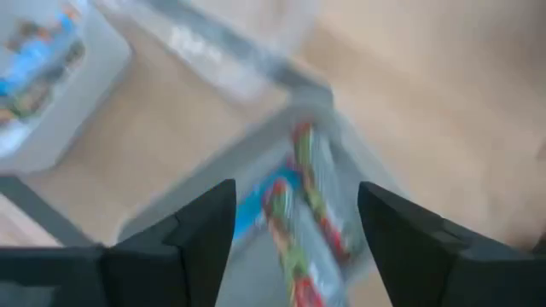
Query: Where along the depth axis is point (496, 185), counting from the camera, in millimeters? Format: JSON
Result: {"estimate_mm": 257}
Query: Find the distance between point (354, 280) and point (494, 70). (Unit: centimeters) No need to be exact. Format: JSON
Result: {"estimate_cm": 24}
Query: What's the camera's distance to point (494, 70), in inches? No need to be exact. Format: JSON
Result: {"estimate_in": 11}
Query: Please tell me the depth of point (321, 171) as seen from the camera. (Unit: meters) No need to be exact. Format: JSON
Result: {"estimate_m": 0.25}
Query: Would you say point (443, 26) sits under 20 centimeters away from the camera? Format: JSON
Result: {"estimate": false}
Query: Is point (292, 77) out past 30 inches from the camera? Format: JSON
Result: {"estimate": false}
